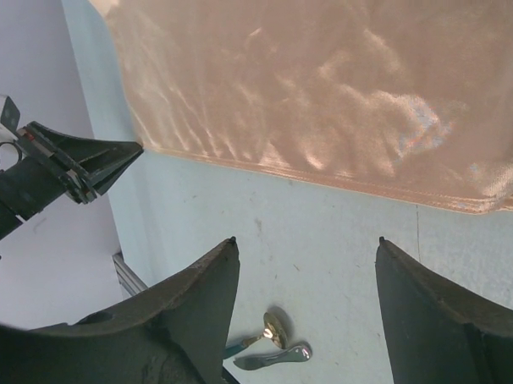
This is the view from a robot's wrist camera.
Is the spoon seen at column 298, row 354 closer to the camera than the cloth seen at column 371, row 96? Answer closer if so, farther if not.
Farther.

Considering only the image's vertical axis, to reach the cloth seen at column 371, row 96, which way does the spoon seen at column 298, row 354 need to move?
Up.

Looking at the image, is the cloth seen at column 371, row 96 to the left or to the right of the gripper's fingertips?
Right.

